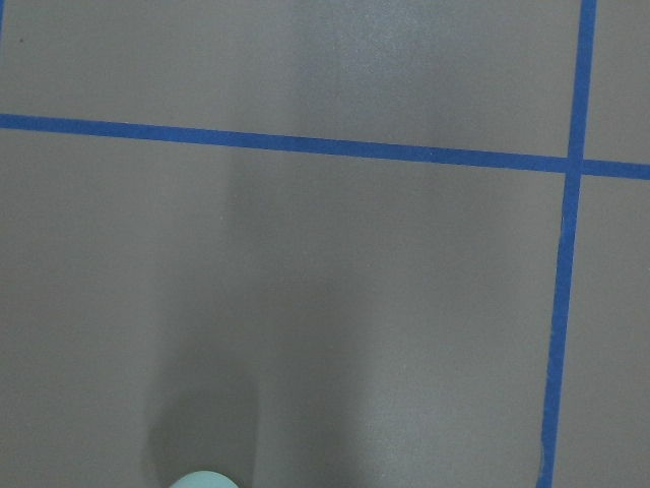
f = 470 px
Q1. What's the spatial distance between point [172, 267] and point [192, 38] (cm)?
A1. 15.8 centimeters

Q2. distance from camera to point [172, 267] (cm)?
A2. 32.1 centimeters

Q3. What's the range from the camera to point [241, 255] (cm)?
A3. 31.9 centimeters

Q4. Give an estimate of the distance between point [20, 158] and point [450, 341]. In cm, please.
A4. 32.1 centimeters

Q5. Estimate, in the real 3D scene, the distance from point [469, 419] to point [124, 93]. In cm, please.
A5. 32.2 centimeters

Q6. How far off is point [192, 38] from whoever took this picture (cm)?
A6. 32.1 centimeters

